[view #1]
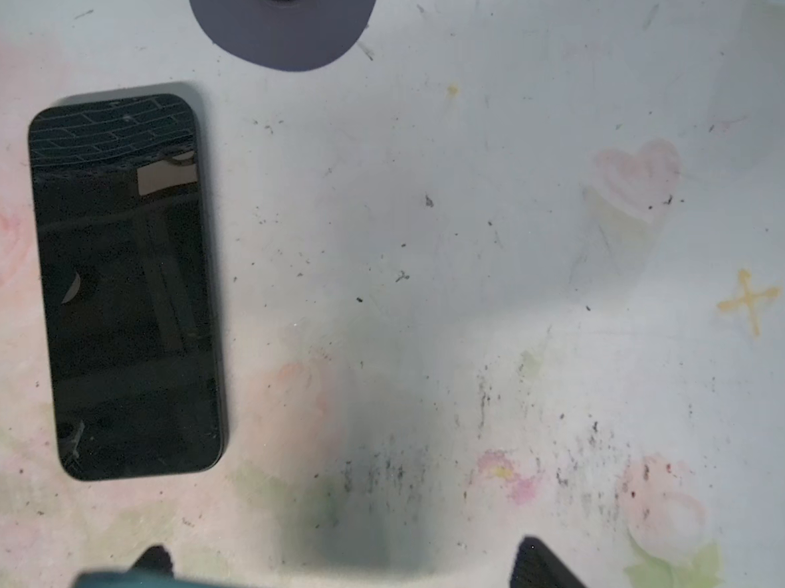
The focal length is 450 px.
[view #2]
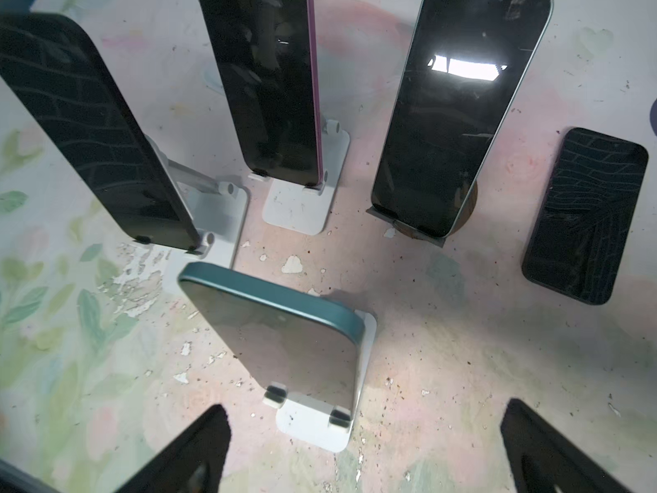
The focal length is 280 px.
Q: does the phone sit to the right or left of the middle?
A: right
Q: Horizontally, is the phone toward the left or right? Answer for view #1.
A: left
